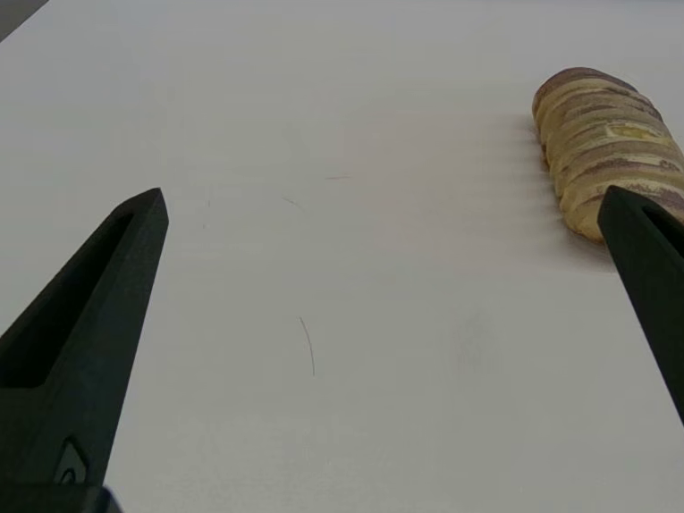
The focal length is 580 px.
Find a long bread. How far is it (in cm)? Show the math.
Location: (612, 147)
Opposite edges: (550, 181), (673, 137)
Size in pixels = sqrt((673 - 550)**2 + (181 - 137)**2) = 131 px
Actual size ~ 6.6 cm
Distance = focal length * actual size / size in pixels = 580 * 6.6 / 131 = 29.2 cm
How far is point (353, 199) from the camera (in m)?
0.324
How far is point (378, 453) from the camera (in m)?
0.212
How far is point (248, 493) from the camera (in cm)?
19.9
